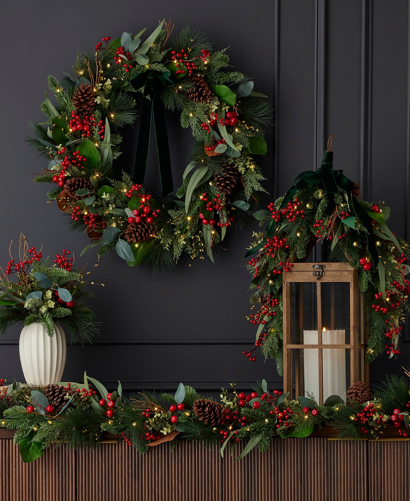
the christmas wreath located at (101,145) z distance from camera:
2.0 m
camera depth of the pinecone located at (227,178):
2.0 m
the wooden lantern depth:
1.8 m
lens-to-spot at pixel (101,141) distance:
2.0 m
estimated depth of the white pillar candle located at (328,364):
1.8 m
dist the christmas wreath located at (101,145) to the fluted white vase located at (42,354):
0.7 m
